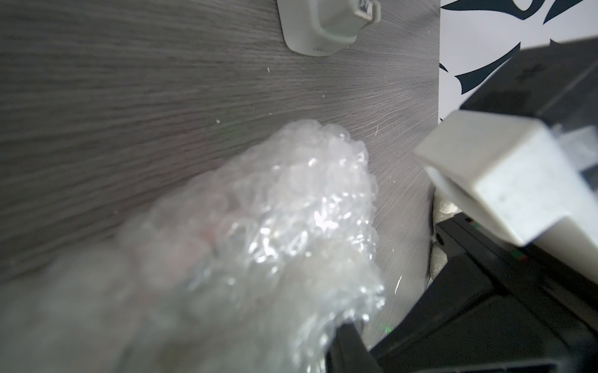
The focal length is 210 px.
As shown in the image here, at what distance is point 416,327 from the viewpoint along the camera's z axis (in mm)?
93

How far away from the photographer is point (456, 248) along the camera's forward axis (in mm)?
111

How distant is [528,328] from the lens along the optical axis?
72mm

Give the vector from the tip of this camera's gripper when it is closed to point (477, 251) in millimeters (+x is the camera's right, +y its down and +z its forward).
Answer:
(84, -19, 5)

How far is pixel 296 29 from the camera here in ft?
0.39

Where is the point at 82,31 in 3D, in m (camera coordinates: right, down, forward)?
(-0.067, -0.042, 0.063)

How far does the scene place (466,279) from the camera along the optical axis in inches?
3.69

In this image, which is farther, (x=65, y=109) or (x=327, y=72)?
(x=327, y=72)

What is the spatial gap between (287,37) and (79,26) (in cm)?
8.9

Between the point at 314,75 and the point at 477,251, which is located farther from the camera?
the point at 314,75

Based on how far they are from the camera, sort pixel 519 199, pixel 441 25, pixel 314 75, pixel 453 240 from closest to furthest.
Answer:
pixel 519 199 < pixel 453 240 < pixel 314 75 < pixel 441 25

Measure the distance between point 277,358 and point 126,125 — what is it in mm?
86

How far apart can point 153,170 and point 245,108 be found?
0.162ft

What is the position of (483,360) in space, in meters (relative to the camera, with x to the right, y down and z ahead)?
(0.064, 0.060, 0.074)

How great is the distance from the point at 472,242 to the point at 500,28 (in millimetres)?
547

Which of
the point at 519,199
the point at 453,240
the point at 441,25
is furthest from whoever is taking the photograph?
the point at 441,25

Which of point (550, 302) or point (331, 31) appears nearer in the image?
point (550, 302)

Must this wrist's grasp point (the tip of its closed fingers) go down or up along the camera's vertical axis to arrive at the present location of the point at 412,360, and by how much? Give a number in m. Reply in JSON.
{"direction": "down", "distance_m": 0.021}

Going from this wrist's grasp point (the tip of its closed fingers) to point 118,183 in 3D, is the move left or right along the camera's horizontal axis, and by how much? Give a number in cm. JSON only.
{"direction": "left", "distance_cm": 6.4}

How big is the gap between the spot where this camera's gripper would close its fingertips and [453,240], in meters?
0.09

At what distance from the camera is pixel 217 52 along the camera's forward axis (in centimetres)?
9.3

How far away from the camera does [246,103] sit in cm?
10.6

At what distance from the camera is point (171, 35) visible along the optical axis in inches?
3.13

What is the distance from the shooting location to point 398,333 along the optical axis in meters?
0.10

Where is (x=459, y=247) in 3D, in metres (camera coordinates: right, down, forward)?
(0.081, 0.032, 0.108)

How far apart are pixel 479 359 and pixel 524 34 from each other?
600 millimetres

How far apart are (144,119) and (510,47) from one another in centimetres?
64.2
